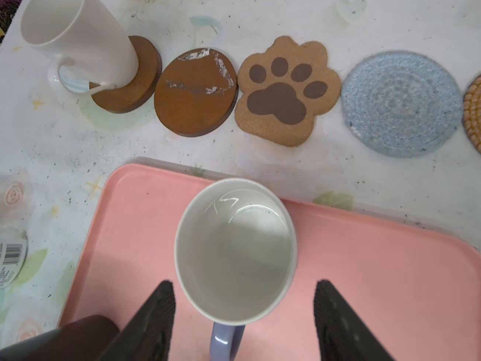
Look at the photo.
Which side of the fingers is the pink plastic tray located at column 395, row 282 on, and how far over (inches)? Leave out the unit. Use signs: + is left.
-5.0
What's the approach-axis offset to the pink plastic tray located at column 395, row 282 from the fingertips (inches)? Leave out the unit.
3.2
